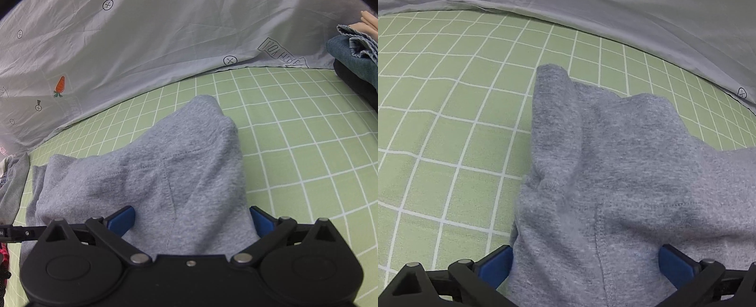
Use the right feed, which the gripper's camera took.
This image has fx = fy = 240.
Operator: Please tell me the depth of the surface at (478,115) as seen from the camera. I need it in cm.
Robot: 21.2 centimeters
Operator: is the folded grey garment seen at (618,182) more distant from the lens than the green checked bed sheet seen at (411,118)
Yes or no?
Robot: no
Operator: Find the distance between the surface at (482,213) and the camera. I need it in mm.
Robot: 167 millimeters
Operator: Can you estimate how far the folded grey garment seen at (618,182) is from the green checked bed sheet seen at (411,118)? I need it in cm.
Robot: 19.5 centimeters
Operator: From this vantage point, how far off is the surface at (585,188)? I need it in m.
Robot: 0.136 meters
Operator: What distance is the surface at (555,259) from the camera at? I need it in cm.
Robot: 11.5 centimeters
